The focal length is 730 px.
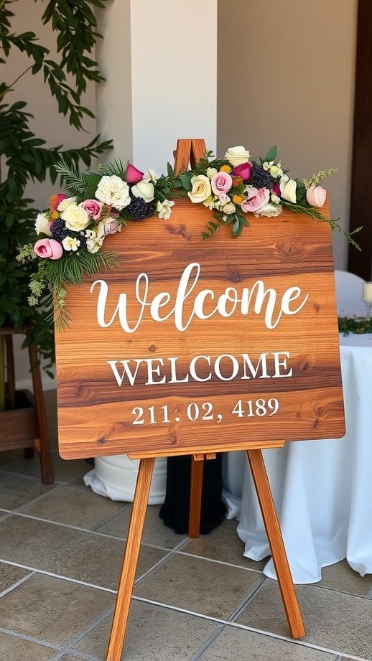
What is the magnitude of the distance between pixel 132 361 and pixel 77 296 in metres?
0.20

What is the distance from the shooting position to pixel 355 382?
2.19m

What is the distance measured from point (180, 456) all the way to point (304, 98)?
295cm

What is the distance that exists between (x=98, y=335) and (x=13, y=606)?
2.92 ft

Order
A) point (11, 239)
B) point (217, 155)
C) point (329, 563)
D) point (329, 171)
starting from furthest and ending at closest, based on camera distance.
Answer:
point (217, 155), point (11, 239), point (329, 563), point (329, 171)

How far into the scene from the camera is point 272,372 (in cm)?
182

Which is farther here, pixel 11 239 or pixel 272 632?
pixel 11 239

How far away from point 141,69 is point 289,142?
7.53ft

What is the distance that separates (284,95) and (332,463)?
119 inches

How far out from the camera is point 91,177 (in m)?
1.72

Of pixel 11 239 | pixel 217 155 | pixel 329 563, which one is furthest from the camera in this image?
pixel 217 155

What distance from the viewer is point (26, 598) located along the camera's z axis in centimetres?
212

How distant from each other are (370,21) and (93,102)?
70.2 inches

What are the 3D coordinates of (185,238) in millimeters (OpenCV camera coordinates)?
(-1, -223, 1768)

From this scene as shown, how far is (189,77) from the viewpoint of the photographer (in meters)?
2.60

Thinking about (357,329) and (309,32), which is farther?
(309,32)

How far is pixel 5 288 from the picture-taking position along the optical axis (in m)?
2.74

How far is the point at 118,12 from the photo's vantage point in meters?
2.58

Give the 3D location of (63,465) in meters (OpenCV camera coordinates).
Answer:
(-0.53, 0.59, 3.21)

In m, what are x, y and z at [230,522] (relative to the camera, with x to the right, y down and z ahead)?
(0.16, 0.68, 2.59)

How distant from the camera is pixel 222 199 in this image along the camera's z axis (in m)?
1.73

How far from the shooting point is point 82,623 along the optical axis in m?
1.99

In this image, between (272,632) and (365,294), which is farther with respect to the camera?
(365,294)
